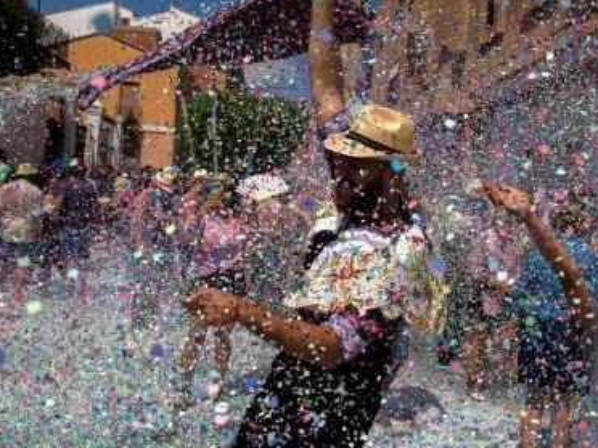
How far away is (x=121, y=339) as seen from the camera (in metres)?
6.93

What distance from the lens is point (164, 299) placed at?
796cm

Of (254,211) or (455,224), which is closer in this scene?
(254,211)

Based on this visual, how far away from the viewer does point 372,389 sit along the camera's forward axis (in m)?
2.10

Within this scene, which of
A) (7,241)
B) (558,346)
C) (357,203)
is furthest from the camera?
(7,241)

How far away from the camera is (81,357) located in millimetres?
6297

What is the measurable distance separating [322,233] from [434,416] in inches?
126

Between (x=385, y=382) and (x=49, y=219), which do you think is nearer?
(x=385, y=382)

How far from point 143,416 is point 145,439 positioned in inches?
17.1

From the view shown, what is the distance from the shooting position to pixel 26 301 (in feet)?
30.8

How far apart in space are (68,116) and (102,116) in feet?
28.0

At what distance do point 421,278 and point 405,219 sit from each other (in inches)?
7.5

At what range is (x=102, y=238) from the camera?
12.3m

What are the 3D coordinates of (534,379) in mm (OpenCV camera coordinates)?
(1327, 879, 4184)

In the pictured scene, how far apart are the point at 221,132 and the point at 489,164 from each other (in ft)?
64.9

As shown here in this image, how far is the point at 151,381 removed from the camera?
17.8 feet

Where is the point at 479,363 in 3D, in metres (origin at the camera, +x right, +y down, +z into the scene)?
(1.47, 1.13, 6.06)

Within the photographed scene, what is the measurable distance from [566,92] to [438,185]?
315 cm

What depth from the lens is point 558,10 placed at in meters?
10.2

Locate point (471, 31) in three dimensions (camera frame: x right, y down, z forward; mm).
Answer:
(3416, -3812, 14917)

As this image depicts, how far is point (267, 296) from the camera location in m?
7.29

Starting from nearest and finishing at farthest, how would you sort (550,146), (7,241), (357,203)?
(357,203) → (7,241) → (550,146)

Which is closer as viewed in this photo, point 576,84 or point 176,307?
point 176,307
